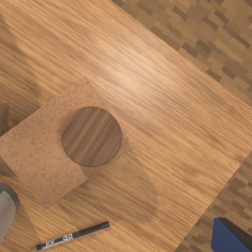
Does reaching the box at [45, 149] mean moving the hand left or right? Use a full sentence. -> The lateral correction needed for the box at [45, 149] is to the left.
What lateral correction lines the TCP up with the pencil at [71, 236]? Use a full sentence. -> In the left-right direction, the pencil at [71, 236] is displaced from the claw by 29 millimeters to the left.
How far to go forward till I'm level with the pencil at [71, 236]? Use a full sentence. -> In the pointing direction, the distance still to close between the jaws and the pencil at [71, 236] is 166 millimeters.
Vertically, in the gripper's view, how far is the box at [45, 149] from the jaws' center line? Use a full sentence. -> Aligning the fingers with the box at [45, 149], as seen in the wrist camera, takes a vertical move of 10 millimeters up.
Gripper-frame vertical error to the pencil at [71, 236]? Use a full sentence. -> In the tool frame, the up-or-down offset from the tool line to the pencil at [71, 236] is 121 millimeters down.
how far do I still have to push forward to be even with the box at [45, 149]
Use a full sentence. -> Only counting the approach direction, the box at [45, 149] is forward of the fingertip plane by 104 millimeters.
